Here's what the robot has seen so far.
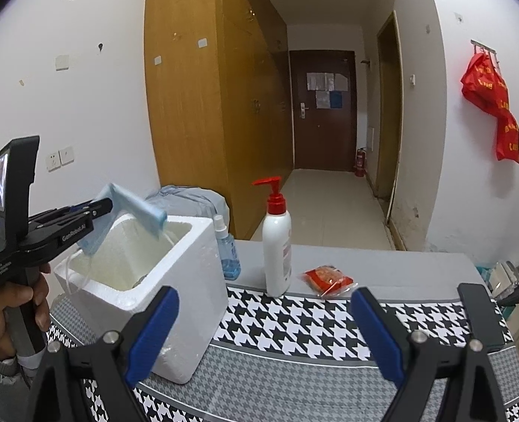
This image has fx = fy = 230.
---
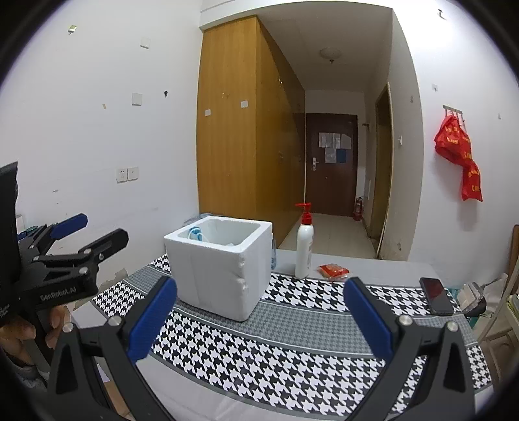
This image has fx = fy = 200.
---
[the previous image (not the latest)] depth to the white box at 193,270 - 0.253 meters
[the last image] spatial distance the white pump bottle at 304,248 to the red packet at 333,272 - 0.111 meters
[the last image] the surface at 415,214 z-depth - 1.124 meters
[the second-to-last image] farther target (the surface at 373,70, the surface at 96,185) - the surface at 373,70
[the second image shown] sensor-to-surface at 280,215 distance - 2.396 meters
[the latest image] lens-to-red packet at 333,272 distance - 0.496 meters
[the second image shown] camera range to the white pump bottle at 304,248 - 0.486 meters
